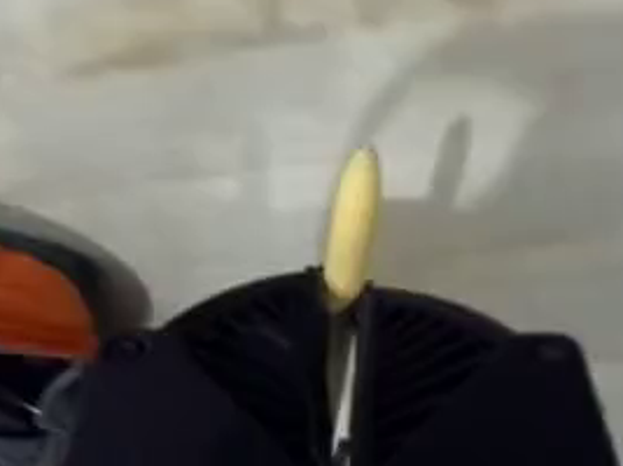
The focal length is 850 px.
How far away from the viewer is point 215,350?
0.555ft

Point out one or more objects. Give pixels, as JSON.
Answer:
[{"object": "pen", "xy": [353, 231]}]

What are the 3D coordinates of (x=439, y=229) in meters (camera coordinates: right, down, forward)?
(0.049, -0.001, 0.324)

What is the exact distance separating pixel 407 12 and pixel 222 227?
0.357ft

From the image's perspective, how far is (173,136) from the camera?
337mm

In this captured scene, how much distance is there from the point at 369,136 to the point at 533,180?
6.3cm

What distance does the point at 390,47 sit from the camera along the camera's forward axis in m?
0.320

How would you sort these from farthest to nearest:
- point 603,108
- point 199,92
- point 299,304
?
1. point 199,92
2. point 603,108
3. point 299,304

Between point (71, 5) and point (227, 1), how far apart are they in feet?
0.208

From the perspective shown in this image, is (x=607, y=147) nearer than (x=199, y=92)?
Yes

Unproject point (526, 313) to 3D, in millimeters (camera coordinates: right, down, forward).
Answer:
(81, 30, 321)

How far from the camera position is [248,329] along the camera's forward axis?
0.173m

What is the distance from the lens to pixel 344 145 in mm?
327

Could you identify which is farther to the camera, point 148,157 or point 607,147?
point 148,157

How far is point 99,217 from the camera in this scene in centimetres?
34.5

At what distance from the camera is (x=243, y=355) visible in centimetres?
16.9

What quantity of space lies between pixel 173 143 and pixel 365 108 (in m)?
0.077

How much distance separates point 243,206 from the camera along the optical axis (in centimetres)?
33.5
